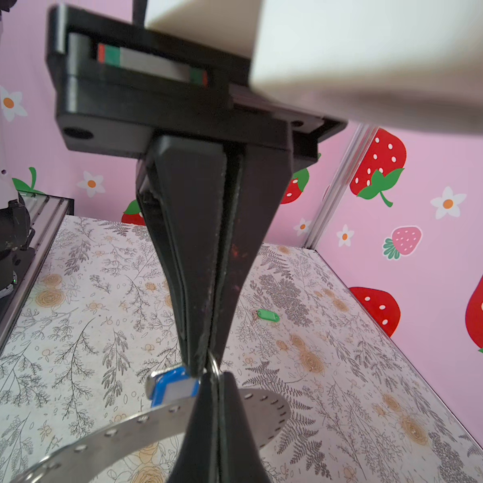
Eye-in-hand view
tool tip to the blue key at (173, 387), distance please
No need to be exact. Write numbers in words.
two centimetres
